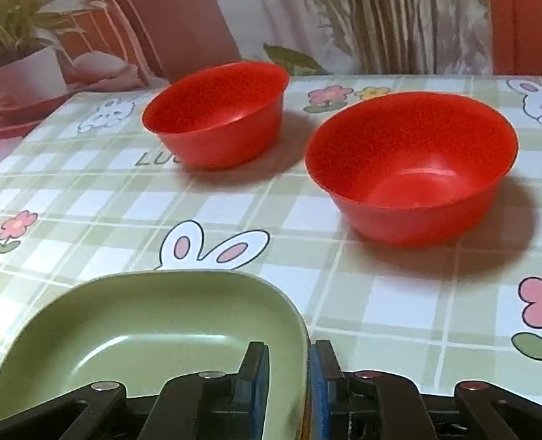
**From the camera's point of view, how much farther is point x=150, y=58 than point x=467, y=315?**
Roughly 37.0 cm farther from the camera.

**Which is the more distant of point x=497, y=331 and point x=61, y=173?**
I'd go with point x=61, y=173.

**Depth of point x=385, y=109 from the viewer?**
29.7 cm from the camera.

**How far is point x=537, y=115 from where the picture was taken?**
Roughly 33.5 cm from the viewpoint.

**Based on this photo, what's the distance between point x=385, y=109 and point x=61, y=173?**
The distance is about 32.1 cm.

